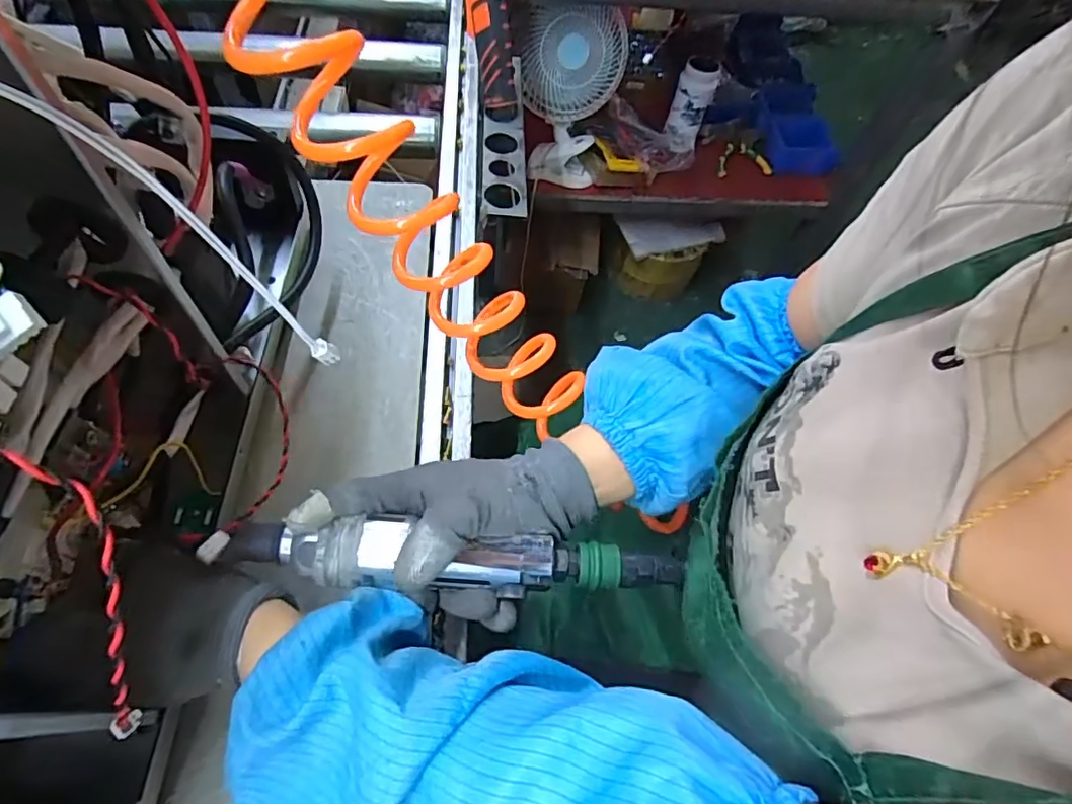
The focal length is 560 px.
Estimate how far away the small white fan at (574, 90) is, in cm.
105.0
